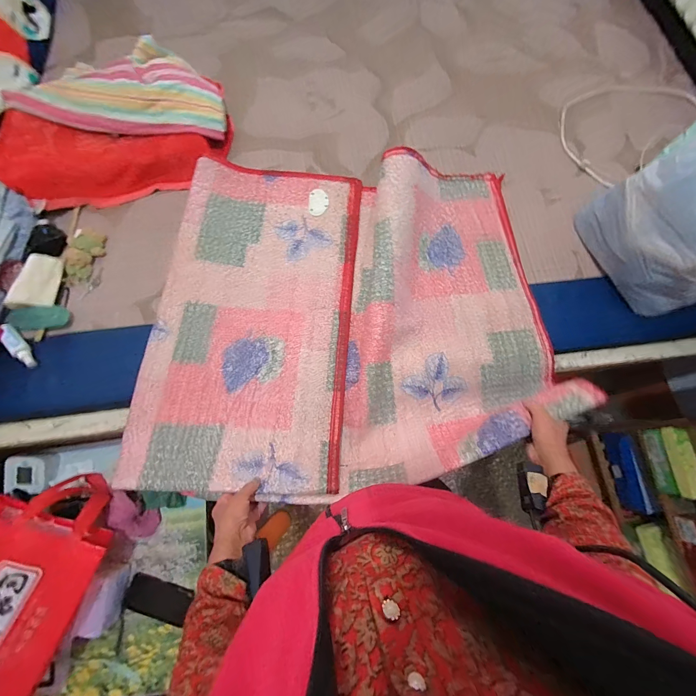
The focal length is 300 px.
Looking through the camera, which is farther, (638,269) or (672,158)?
(638,269)

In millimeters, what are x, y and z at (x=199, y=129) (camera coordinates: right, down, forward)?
(-412, -607, 834)

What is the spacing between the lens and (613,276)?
76.0 cm

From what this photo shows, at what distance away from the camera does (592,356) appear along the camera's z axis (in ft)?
2.42

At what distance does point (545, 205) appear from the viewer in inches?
33.40

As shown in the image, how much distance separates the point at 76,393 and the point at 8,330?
22.5 cm

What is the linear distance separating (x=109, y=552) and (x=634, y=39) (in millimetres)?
2247

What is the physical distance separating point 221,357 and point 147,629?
2.411 feet

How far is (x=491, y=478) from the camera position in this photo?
1.30 m

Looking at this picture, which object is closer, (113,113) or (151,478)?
(151,478)

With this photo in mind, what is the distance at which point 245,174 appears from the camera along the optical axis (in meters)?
0.86

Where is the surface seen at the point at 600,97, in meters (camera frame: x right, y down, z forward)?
(0.844, -0.837, 1.003)

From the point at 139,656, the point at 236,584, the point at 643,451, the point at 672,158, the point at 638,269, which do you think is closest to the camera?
the point at 236,584

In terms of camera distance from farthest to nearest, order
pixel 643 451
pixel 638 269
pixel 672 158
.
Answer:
1. pixel 643 451
2. pixel 638 269
3. pixel 672 158

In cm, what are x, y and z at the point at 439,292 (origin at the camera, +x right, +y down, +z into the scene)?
(23.2, -14.1, 76.0)

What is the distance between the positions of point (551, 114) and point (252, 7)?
113.3 cm

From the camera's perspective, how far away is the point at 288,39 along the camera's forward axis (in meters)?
1.05

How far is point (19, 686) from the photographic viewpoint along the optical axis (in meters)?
0.63

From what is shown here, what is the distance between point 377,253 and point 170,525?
36.22 inches

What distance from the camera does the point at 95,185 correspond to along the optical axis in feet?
2.77

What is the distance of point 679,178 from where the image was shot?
585mm

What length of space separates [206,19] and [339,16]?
0.49m

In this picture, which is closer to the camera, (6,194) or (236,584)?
(236,584)
